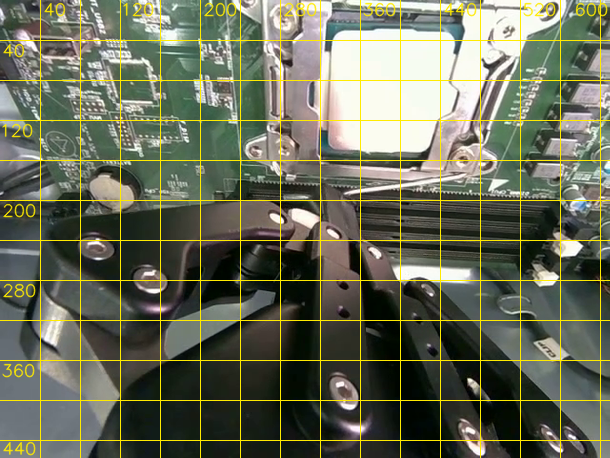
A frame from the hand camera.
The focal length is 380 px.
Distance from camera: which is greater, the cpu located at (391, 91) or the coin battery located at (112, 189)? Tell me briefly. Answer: Probably the coin battery.
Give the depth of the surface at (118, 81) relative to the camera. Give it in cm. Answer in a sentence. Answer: I'd estimate 14.2 centimeters.
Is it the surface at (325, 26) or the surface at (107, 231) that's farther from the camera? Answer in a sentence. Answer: I'd go with the surface at (325, 26).
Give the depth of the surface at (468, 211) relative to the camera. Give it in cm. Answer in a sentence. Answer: That's 17.1 centimeters.
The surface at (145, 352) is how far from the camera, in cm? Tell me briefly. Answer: Somewhere near 6.8 centimeters.
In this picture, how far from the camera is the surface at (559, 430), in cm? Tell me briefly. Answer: 8.0 centimeters.
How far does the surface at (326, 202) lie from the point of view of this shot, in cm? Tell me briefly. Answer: 14.1 centimeters or so.
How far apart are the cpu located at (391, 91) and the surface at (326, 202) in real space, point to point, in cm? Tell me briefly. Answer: roughly 4.5 centimeters
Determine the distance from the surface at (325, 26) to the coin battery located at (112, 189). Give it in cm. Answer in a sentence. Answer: I'd say 11.5 centimeters.
